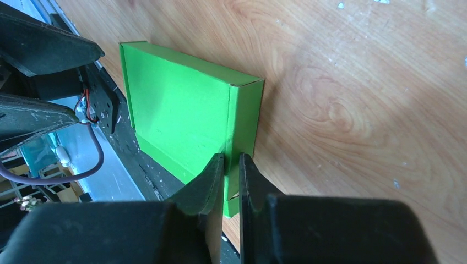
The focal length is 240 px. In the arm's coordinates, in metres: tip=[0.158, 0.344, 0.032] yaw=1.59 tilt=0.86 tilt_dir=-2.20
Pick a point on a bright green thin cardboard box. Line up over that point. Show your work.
Bright green thin cardboard box: pixel (193, 98)
Going straight down, the gripper lands at: (245, 146)
Gap right in the image ≈ -0.020 m
Gap up in the image ≈ 0.036 m
Image right, in the arm's axes = (cos(yaw), sin(yaw)) = (cos(1.59), sin(1.59)) = (-0.019, 1.000)
Image up, in the arm's axes = (-sin(yaw), cos(yaw)) = (-1.000, -0.019)
Move = gap right × image right + gap up × image up = -0.020 × (-0.019, 1.000) + 0.036 × (-1.000, -0.019) = (-0.036, -0.021) m
Goal = tip + move = (0.158, 0.344) + (-0.036, -0.021) = (0.122, 0.323) m
Length of the move = √((-0.036)² + (-0.021)²) = 0.042 m
Lined up before the move (within 0.02 m)? 0.042 ≥ 0.02, so no
